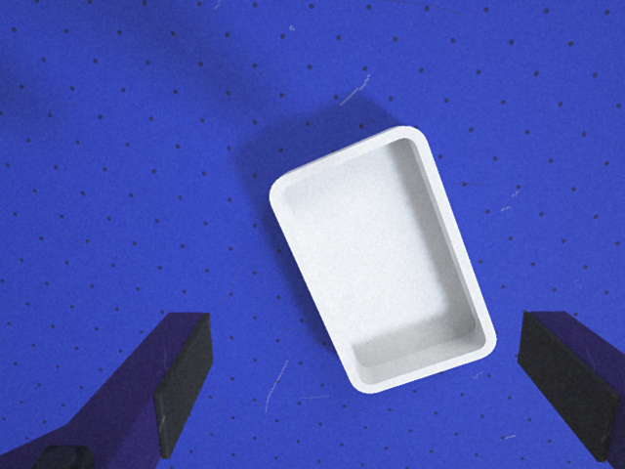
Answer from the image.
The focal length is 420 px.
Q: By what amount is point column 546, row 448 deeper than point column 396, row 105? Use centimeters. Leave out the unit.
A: 3.3
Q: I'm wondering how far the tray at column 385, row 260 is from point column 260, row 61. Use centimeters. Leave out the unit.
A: 9.2
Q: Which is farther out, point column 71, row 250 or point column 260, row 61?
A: point column 71, row 250
